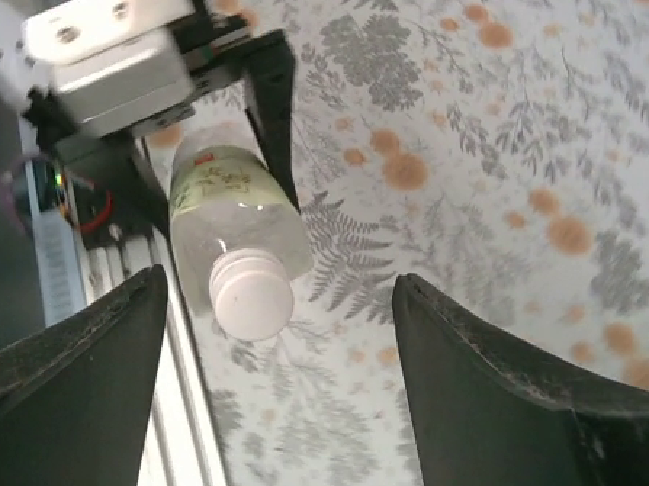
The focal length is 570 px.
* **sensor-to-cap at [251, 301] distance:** 8.1 inches
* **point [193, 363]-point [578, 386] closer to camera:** Point [578, 386]
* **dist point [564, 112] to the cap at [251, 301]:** 21.5 inches
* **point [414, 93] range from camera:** 25.5 inches
